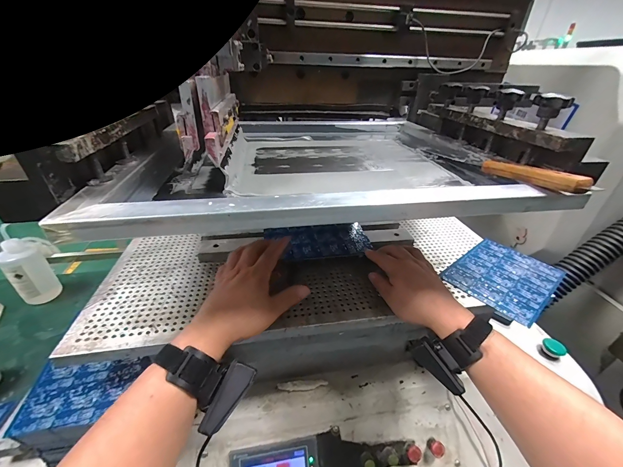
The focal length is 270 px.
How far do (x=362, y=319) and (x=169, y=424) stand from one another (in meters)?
0.244

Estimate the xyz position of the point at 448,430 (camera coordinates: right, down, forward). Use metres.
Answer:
(0.244, 0.352, 0.473)

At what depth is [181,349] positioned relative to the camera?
0.271 meters

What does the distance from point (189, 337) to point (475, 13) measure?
801 mm

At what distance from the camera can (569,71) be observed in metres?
0.777

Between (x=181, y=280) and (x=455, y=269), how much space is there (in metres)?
0.464

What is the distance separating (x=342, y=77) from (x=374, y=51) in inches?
3.40

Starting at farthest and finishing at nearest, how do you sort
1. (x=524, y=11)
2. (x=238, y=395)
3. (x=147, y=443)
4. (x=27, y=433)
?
(x=524, y=11) → (x=27, y=433) → (x=238, y=395) → (x=147, y=443)

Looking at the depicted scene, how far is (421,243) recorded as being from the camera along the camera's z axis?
535mm

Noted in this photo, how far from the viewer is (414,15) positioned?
0.538 metres

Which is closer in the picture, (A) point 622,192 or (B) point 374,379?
(B) point 374,379

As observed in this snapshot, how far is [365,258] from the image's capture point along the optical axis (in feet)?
1.495

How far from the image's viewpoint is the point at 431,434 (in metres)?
0.465

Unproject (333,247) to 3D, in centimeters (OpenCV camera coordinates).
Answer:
(3.9, 2.5, 47.8)

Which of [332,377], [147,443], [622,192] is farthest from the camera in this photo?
[622,192]

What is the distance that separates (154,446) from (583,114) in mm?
1101

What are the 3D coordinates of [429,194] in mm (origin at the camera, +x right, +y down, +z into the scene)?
(122, -40, 274)

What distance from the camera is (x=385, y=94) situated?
62.0cm

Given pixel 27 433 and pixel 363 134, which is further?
pixel 363 134

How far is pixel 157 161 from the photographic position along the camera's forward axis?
1.211 feet

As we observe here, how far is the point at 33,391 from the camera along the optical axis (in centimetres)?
34.9

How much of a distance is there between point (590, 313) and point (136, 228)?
1337mm
